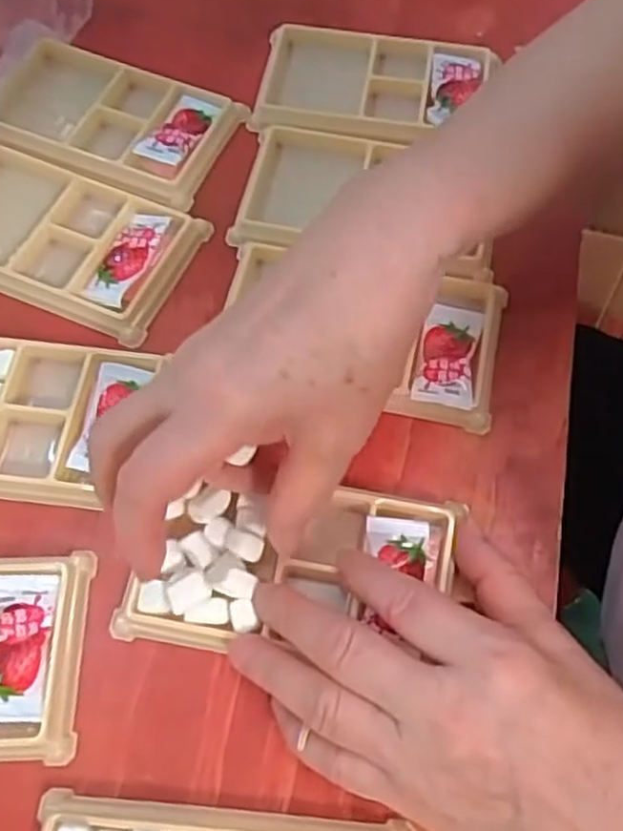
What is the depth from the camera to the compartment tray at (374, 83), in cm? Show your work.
Edges: (269, 40), (497, 65)
Actual span across the view ≈ 13.4 cm
Apparent span = √((497 − 269)² + (65 − 40)²) = 229 px
Focal length ≈ 750 px
Depth = focal length × actual span ÷ apparent span = 750 × 13.4 ÷ 229 = 43.9 cm
